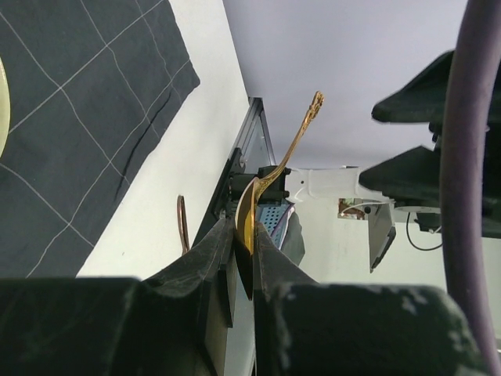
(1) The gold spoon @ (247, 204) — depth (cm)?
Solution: I'd say 11.9 cm.
